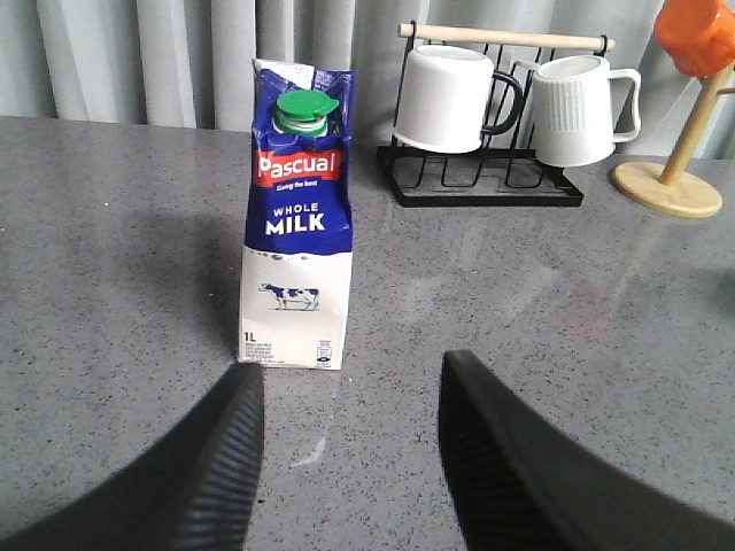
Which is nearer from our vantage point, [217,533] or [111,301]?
[217,533]

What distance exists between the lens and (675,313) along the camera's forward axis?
522mm

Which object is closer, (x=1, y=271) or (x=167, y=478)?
(x=167, y=478)

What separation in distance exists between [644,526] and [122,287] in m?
0.456

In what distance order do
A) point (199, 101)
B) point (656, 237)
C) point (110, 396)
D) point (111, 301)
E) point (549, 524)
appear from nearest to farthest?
point (549, 524) < point (110, 396) < point (111, 301) < point (656, 237) < point (199, 101)

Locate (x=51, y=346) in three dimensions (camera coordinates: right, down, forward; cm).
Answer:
(-22.2, 6.7, 39.8)

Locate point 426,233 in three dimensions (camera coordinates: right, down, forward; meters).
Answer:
(0.061, -0.017, 0.583)

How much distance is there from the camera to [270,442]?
35.5cm

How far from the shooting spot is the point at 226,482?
0.087m

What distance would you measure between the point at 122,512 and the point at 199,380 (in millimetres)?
337

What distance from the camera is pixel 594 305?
1.695 feet

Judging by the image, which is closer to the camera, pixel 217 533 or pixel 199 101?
pixel 217 533

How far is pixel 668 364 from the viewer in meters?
0.462

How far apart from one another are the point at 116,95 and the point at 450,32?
42.1 centimetres

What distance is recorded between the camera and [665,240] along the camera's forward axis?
633 mm

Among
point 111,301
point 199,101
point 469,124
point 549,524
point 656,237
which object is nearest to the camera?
point 549,524

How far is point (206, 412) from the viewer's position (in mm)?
94

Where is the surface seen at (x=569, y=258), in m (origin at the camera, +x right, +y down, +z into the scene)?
(0.205, 0.009, 0.577)

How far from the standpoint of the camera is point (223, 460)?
0.281 ft

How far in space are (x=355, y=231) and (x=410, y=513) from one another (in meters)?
0.300

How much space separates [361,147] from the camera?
0.738m

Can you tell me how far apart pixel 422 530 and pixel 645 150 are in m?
0.709

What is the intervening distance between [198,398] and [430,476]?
6.26 inches
